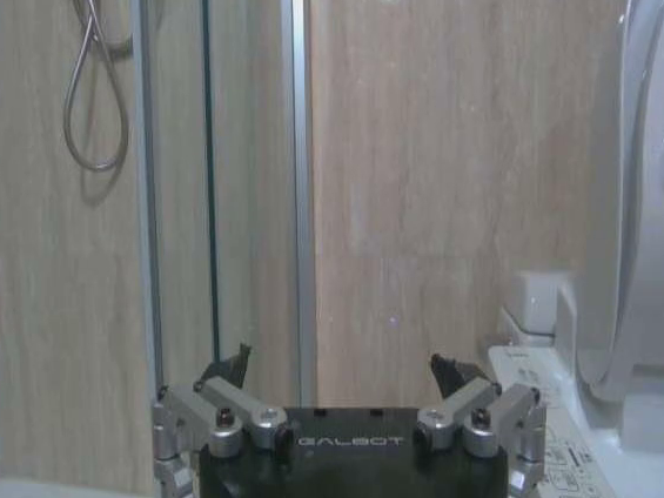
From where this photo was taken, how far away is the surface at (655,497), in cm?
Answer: Looks like 37.8 cm.
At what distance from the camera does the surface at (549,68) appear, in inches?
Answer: 28.1 in, roughly.
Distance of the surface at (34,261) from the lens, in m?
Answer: The surface at (34,261) sits about 0.931 m away.
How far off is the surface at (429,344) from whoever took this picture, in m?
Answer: Roughly 0.747 m.
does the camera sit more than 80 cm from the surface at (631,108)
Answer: no
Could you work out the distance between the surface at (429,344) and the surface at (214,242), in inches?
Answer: I'd say 19.5 in.
